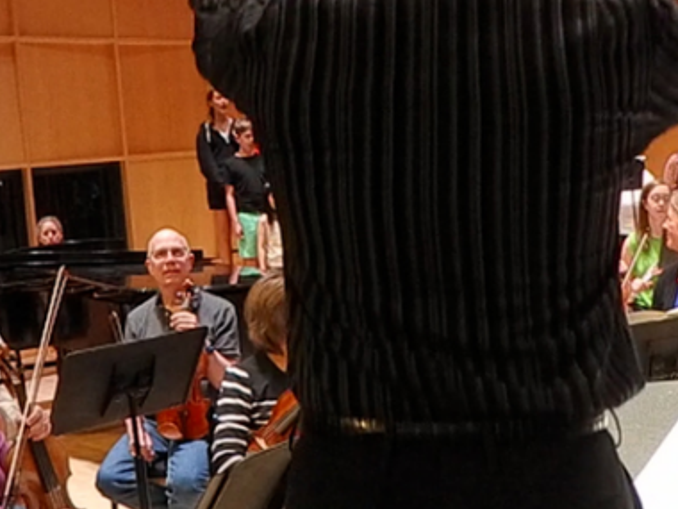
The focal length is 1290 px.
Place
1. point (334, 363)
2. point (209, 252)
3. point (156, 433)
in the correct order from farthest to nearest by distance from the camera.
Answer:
point (209, 252)
point (156, 433)
point (334, 363)

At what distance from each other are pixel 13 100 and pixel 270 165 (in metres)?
9.71

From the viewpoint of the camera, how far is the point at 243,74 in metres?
1.27

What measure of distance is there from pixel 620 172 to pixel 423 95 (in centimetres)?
21

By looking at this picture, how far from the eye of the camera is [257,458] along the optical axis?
9.93ft

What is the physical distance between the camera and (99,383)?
162 inches

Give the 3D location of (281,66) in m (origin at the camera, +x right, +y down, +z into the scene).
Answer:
(-0.05, -0.18, 1.22)

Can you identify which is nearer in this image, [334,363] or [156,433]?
[334,363]

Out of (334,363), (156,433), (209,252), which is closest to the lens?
(334,363)

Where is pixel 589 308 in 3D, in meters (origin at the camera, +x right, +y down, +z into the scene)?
(0.24, 0.05, 1.21)

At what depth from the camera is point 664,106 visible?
122 cm

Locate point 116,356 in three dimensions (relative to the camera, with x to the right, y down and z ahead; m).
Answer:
(-0.66, 0.30, 4.12)

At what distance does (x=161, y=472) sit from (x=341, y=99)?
3904 mm

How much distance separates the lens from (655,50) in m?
1.18

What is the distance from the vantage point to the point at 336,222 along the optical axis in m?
1.22

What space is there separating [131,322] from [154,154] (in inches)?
249

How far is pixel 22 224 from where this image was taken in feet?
35.2

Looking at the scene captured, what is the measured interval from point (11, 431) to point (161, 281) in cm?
108

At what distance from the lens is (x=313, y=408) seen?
126 cm

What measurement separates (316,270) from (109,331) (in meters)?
5.71

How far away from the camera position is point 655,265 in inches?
225

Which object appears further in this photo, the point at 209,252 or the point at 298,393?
the point at 209,252
